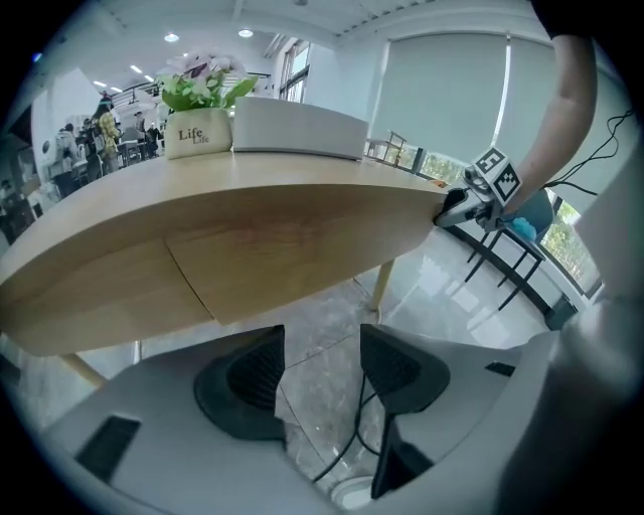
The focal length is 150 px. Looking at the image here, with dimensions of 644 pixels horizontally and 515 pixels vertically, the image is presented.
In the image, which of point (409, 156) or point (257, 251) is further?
point (409, 156)

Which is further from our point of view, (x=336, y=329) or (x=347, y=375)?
(x=336, y=329)

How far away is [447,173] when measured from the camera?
1521mm

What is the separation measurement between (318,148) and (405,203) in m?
0.195

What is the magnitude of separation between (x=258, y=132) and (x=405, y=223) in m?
0.250

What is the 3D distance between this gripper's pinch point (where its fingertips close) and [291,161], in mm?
155

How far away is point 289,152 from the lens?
229mm

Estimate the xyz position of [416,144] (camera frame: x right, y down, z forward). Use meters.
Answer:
(1.241, -1.471, 1.592)

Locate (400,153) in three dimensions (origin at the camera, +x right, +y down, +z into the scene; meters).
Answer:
(1.045, -1.358, 1.706)

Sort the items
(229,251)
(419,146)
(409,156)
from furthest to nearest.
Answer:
(409,156) > (419,146) > (229,251)

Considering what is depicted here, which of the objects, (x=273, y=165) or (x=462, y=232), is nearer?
(x=273, y=165)

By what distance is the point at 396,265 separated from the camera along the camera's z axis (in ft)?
2.631

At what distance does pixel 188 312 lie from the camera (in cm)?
10.9

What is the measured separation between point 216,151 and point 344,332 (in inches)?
22.43

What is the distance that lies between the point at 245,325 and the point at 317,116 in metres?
0.565

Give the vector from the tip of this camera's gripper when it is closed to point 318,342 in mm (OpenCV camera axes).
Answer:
(-24, 220, 318)

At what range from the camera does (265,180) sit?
0.230 ft

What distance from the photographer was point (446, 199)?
0.270 metres

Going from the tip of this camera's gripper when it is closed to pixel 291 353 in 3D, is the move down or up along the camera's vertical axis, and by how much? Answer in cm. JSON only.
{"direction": "down", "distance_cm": 23.7}

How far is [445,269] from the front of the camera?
845 mm

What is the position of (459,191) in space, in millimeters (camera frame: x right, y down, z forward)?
(286, -131, 244)

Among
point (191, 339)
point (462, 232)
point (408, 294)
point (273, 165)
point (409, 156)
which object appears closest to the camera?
point (273, 165)

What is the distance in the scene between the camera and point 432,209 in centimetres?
20.9

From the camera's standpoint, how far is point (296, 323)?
466 millimetres

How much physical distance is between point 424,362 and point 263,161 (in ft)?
0.605

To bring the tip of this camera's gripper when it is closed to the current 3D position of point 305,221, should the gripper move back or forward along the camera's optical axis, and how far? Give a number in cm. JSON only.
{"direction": "back", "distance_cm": 1.9}

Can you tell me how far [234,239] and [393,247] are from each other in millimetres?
216
